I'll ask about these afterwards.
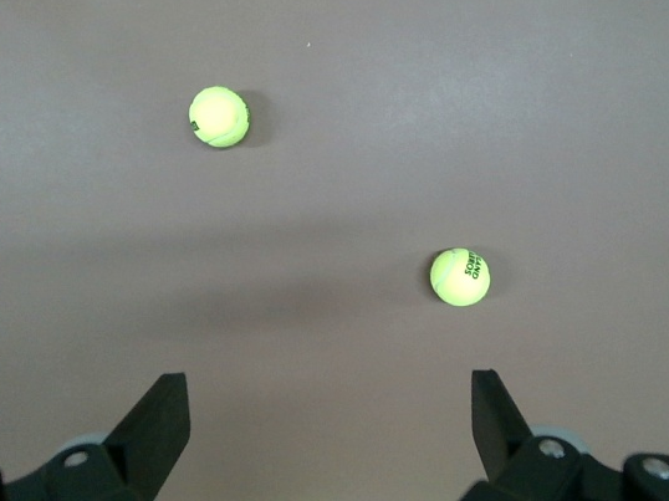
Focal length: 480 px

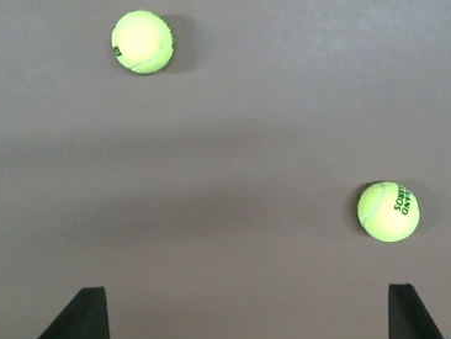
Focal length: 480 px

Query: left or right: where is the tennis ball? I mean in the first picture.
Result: Right
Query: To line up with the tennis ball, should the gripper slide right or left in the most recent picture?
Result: Left
